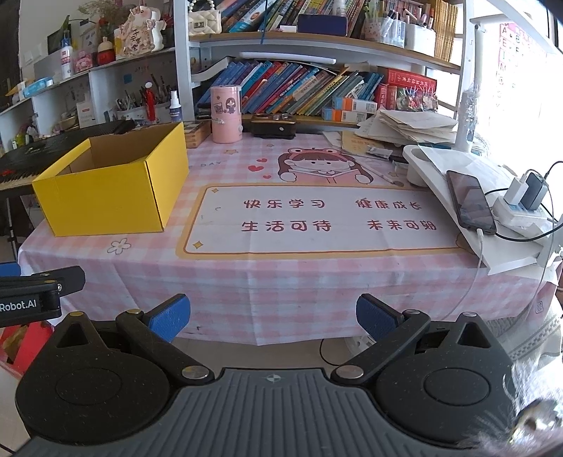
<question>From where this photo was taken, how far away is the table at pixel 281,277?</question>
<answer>The table at pixel 281,277 sits about 32.4 centimetres away.</answer>
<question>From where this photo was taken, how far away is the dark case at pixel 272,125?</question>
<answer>The dark case at pixel 272,125 sits about 70.0 centimetres away.</answer>
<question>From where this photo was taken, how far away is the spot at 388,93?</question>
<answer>The spot at 388,93 sits about 75.7 centimetres away.</answer>
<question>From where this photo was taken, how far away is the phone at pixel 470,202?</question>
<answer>The phone at pixel 470,202 sits about 35.1 centimetres away.</answer>
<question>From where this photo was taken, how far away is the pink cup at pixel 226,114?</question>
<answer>The pink cup at pixel 226,114 sits about 63.9 centimetres away.</answer>
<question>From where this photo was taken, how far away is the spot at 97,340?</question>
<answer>The spot at 97,340 sits about 6.0 centimetres away.</answer>
